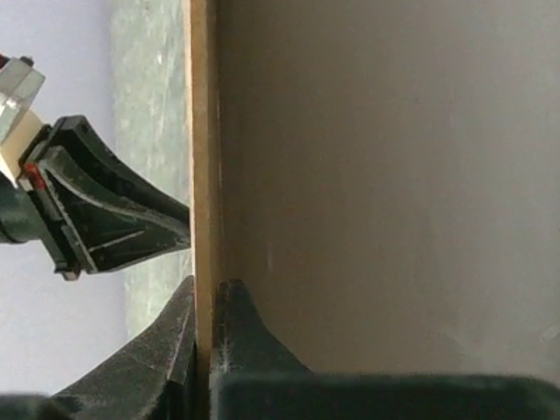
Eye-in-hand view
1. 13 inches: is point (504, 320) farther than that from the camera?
no
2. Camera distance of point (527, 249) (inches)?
6.6 inches
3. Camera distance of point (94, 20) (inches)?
34.6 inches
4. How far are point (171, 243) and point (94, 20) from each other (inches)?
22.4 inches
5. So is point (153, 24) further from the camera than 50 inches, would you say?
no
